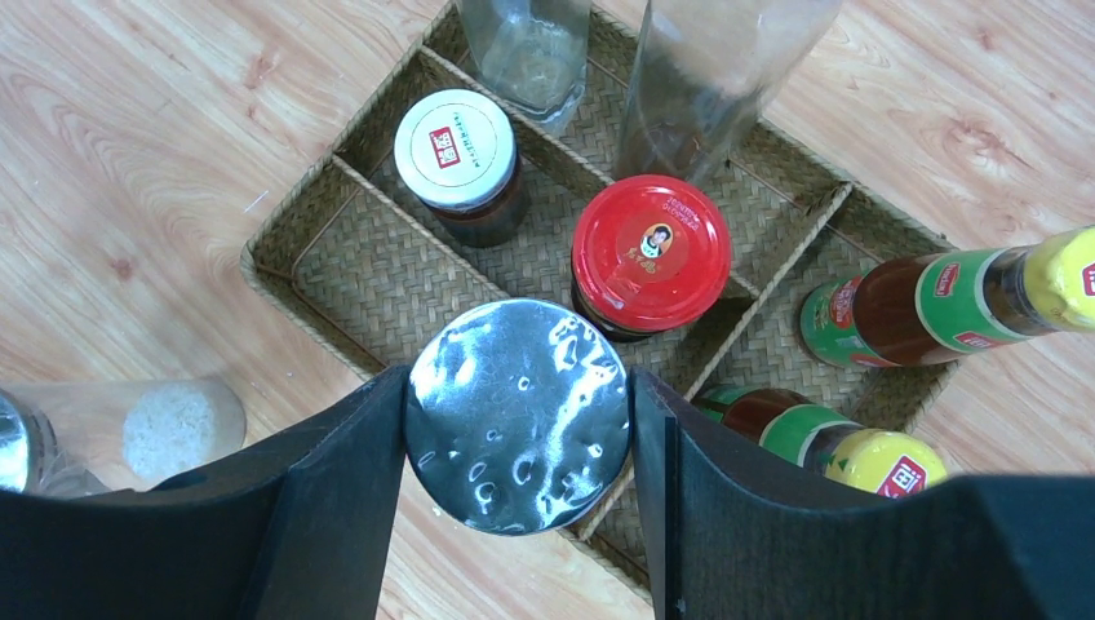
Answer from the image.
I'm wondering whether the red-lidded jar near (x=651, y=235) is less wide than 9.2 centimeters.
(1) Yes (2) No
1
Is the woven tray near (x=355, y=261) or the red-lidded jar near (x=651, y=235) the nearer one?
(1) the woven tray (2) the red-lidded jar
2
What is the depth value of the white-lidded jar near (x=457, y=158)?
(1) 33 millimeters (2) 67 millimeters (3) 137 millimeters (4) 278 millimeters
4
